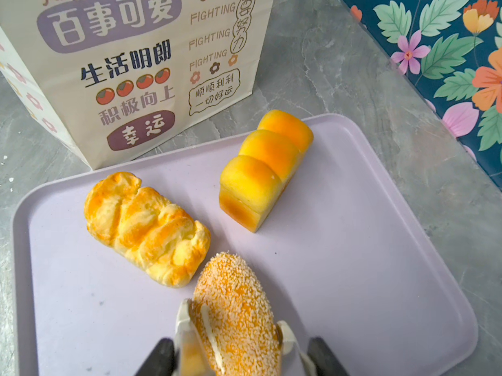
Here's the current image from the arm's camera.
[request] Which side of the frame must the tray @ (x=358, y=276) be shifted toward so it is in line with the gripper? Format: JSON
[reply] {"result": "left"}
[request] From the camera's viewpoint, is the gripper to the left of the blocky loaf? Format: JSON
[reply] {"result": true}
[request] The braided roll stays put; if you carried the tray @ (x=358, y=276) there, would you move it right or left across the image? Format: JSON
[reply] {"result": "left"}
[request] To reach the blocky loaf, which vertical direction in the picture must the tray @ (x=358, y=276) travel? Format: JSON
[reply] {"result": "up"}
